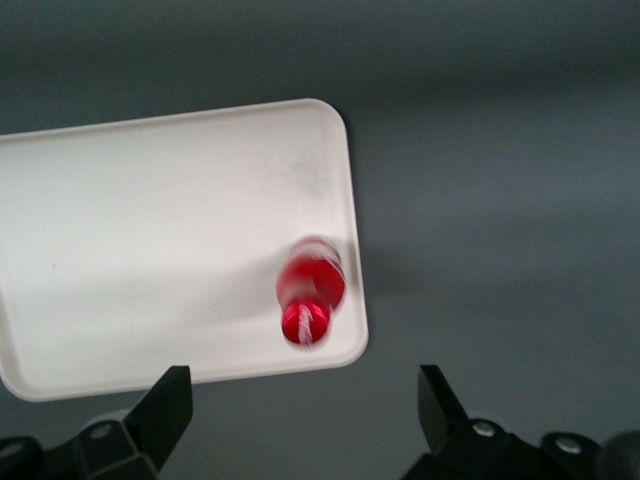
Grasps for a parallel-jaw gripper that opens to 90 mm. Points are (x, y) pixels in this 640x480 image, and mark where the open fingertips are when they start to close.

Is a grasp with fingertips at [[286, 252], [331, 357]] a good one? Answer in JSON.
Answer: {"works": true}

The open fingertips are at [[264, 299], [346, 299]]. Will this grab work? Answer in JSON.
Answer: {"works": true}

